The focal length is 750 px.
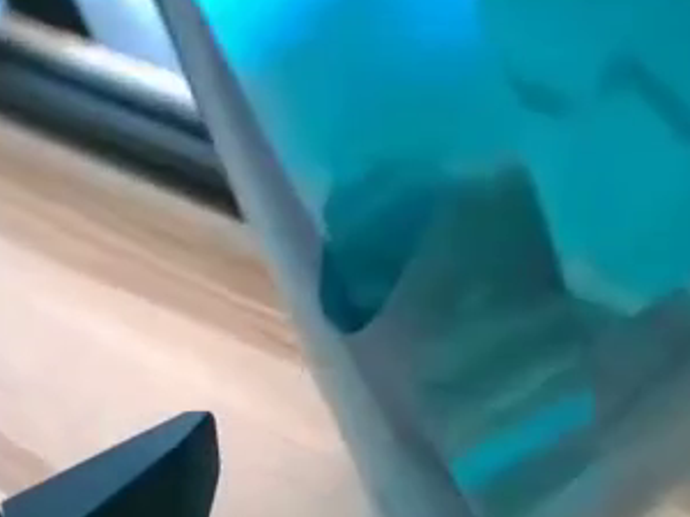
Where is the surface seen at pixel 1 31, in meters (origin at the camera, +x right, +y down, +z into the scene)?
(-0.116, -0.077, 0.274)

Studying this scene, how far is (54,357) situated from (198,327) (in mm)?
38

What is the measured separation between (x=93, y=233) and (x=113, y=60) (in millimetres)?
66

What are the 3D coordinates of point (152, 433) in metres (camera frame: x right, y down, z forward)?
(-0.025, 0.023, 0.099)

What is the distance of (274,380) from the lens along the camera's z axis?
191 millimetres

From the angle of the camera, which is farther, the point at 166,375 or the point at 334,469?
the point at 166,375

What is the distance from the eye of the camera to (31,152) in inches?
9.98

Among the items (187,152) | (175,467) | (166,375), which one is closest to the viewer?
(175,467)

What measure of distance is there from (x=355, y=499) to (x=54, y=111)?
16.0 cm

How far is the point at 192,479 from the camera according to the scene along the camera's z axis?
0.099 metres

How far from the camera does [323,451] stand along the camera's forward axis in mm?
176

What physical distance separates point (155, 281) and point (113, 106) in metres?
0.064

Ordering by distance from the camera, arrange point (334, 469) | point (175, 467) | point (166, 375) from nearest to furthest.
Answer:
point (175, 467)
point (334, 469)
point (166, 375)

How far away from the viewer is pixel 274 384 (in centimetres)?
19.0

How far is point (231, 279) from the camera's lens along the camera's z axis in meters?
0.213

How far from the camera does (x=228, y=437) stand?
7.13 inches

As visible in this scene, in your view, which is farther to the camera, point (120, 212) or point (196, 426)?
point (120, 212)

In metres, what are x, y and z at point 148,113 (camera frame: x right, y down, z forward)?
(-0.059, -0.044, 0.240)

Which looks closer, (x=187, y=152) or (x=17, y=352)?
(x=17, y=352)

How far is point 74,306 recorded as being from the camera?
0.695 feet

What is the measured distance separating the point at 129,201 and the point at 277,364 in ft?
0.255

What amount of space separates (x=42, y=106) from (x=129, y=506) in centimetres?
19.9

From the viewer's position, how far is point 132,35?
0.947ft
